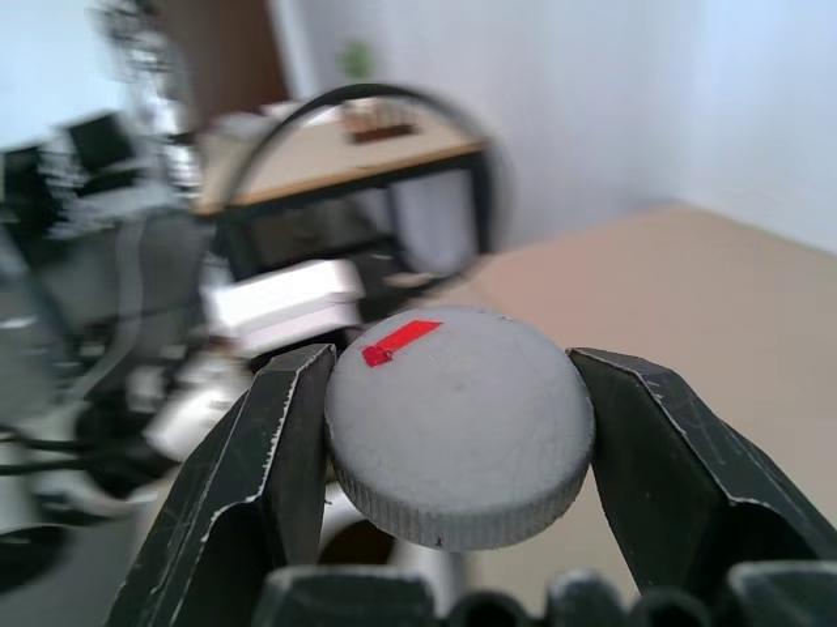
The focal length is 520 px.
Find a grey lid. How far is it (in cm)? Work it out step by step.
Location: (457, 433)
Opposite edges: (328, 429), (594, 429)
Size in pixels = 594 − 328 = 266 px
True size ≈ 4.4 cm
Depth = focal length × true size / size in pixels = 520 × 4.4 / 266 = 8.6 cm
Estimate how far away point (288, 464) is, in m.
0.07
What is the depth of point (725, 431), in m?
0.07
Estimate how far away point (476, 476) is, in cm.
7.7
